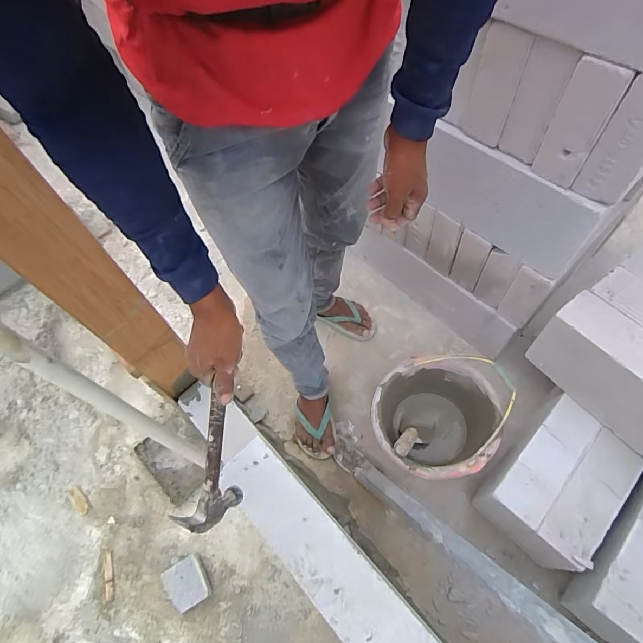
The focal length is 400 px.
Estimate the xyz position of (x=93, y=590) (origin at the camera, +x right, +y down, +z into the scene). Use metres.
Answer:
(-0.539, 0.635, 0.945)

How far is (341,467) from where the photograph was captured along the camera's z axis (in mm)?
1037

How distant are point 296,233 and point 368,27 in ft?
0.93

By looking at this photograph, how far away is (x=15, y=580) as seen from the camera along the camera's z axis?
3.130ft

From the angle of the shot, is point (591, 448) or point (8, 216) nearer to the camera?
point (8, 216)

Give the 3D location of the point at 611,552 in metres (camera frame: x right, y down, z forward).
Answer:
(0.533, 0.426, 0.736)

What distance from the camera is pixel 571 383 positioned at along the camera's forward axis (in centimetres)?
88.3

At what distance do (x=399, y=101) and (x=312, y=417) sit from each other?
79.7cm

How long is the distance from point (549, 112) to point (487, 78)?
123 mm

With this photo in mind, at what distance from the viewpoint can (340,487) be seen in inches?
40.15

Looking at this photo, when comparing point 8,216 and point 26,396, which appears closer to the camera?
point 8,216

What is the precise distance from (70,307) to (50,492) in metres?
0.71

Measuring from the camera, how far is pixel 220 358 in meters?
0.49

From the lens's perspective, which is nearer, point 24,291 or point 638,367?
point 638,367

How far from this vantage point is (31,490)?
1.06 m

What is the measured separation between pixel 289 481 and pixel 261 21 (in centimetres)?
62.6

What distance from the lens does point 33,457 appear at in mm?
1106

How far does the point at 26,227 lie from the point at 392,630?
73.4 centimetres

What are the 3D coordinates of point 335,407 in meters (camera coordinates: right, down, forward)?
(0.040, 0.241, 1.115)

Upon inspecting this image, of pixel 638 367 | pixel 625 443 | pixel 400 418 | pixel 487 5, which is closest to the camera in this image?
pixel 487 5

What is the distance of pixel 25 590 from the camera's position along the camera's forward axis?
3.090 ft

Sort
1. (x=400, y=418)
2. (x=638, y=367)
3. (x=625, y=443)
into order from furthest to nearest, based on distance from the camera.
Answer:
(x=400, y=418) > (x=625, y=443) > (x=638, y=367)

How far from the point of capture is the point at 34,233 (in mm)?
531
